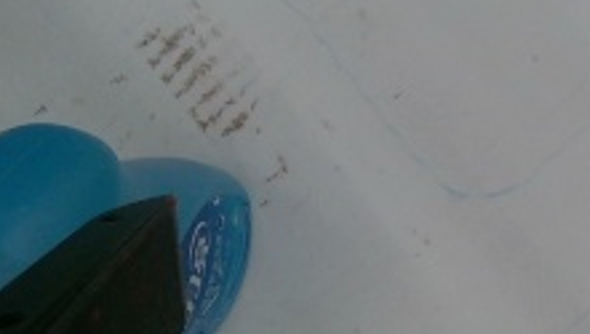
Is there a bottle in this image? Write 1 for yes and 0 for no. 1
